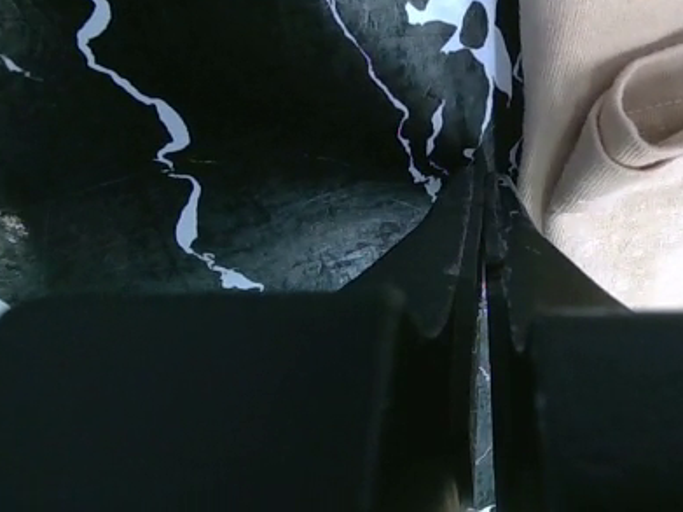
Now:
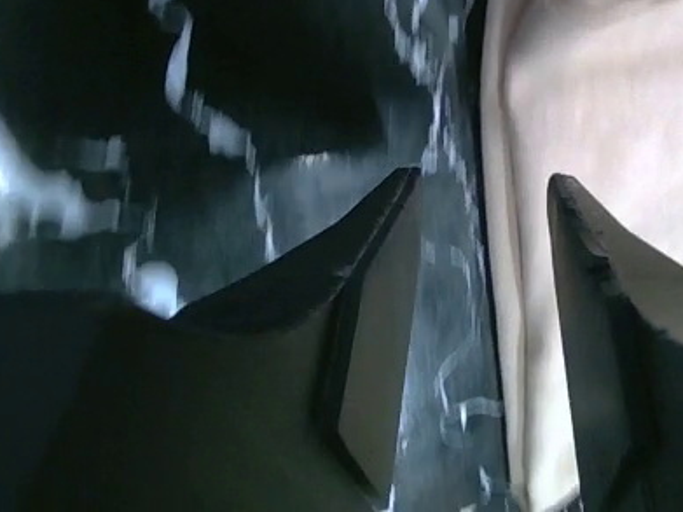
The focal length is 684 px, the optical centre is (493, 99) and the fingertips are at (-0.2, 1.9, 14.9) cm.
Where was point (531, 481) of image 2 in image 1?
out of view
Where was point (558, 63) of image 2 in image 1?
[599, 203]
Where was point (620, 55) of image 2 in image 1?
[660, 188]
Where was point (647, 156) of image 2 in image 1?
[678, 268]
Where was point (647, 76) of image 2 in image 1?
out of view
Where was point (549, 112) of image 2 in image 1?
[588, 245]
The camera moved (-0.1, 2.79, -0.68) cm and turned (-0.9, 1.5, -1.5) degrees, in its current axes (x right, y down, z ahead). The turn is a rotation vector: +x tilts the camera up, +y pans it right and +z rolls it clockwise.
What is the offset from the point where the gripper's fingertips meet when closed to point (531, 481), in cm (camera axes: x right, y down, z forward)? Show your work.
Same point in image 1: out of view, so can't triangulate
Estimated depth ≈ 23.4 cm
Right of the camera = (x - centre x) × depth / focal length = (531 - 493) × 23.4 / 684 = 1.3 cm
Down from the camera = (y - centre y) × depth / focal length = (481 - 99) × 23.4 / 684 = 13.1 cm
Offset = (right, down, depth) - fingertips = (1.3, 13.1, 23.4) - (-0.2, 1.9, 14.9) = (1.5, 11.2, 8.5) cm
Between the fingers? no
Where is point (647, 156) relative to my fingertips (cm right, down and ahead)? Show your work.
Same point in image 1: (678, 268)
Lens distortion: small
Without the rotation = (678, 268) rotated by (0.9, -1.5, 1.5) degrees = (654, 260)
Disparity in y = 260 - 156 = 104 px
Pixels from centre = 260 - 99 = 161 px
Depth = (focal length × move down - pixels from centre × move ahead) / disparity = (684 × 2.79 - 161 × (-0.68)) / 104 = (1908.36 - (-109.48)) / 104 = 2017.84 / 104 = 19.4 cm
Right of the camera = (x - centre x) × depth / focal length = (647 - 493) × 19.4 / 684 = 4.4 cm
Down from the camera = (y - centre y) × depth / focal length = (156 - 99) × 19.4 / 684 = 1.6 cm
Offset = (right, down, depth) - fingertips = (4.4, 1.6, 19.4) - (-0.2, 1.9, 14.9) = (4.6, -0.3, 4.5) cm
Between the fingers? no
